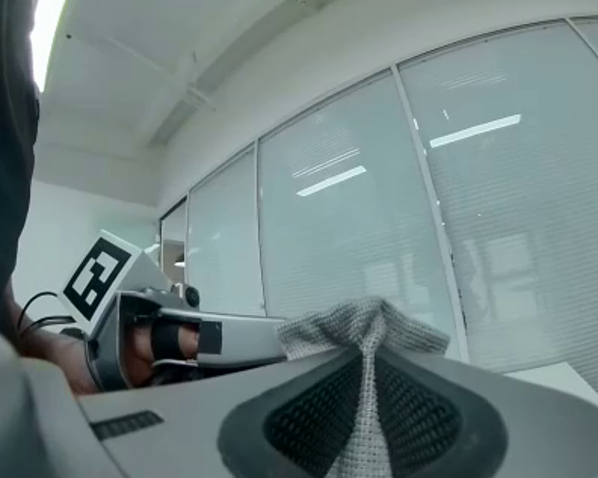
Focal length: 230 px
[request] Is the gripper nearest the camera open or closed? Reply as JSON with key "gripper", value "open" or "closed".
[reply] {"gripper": "closed"}
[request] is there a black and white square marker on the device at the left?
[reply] Yes, there is.
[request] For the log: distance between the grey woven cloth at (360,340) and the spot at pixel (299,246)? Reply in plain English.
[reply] Straight line: 1141 millimetres.
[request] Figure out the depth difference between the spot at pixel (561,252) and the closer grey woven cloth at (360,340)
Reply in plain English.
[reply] My estimate is 357 millimetres.
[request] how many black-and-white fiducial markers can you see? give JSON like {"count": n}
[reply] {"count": 1}
